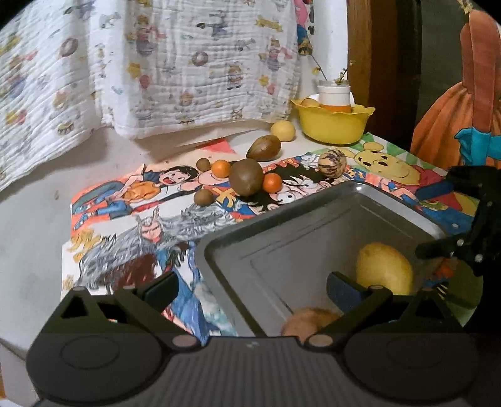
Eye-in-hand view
(1) What depth does the camera see the yellow bowl @ (322,125) at? Reply in plain English.
Solution: Roughly 49.9 centimetres.
(2) narrower than 3 centimetres, the large brown fruit @ (246,177)? Write 1 for yes and 0 for no.
Solution: 0
